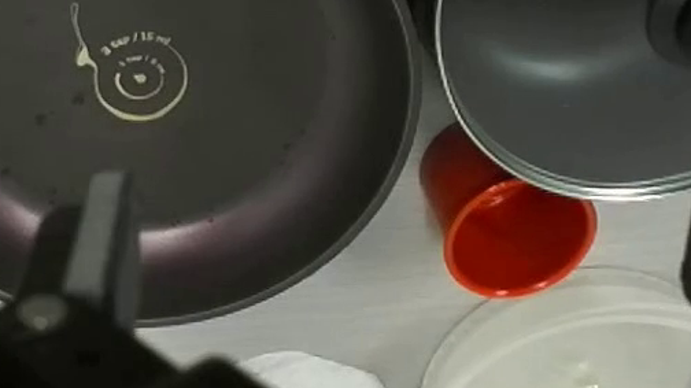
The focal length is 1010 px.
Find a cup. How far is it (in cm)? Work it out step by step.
Pixel: (523, 231)
Edges: (421, 183), (571, 271)
Size in pixels = √((571 - 421)² + (271 - 183)²) = 174 px
Actual size ≈ 10.7 cm
Depth = focal length · actual size / size in pixels = 1010 · 10.7 / 174 = 62.1 cm
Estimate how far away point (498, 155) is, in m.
0.533
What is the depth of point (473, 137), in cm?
52.5
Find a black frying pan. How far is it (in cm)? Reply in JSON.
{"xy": [139, 18], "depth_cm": 60.1}
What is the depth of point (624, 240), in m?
0.714
